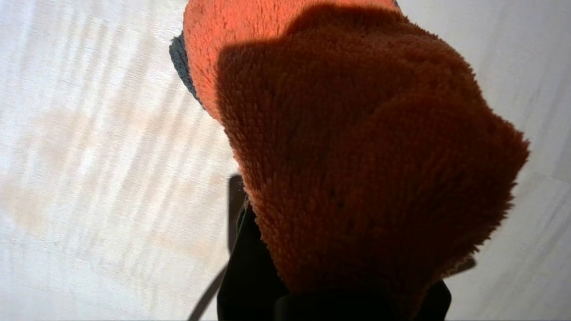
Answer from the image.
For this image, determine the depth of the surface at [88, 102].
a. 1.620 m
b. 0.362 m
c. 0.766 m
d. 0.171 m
d.
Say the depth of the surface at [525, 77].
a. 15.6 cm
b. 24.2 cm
a.
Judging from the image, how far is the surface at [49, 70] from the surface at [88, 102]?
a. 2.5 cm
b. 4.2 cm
a.
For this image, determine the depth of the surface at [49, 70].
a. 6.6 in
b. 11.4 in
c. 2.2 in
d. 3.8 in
a.
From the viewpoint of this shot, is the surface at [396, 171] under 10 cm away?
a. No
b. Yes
b.
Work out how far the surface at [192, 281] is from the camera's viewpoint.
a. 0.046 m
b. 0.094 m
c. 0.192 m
c.
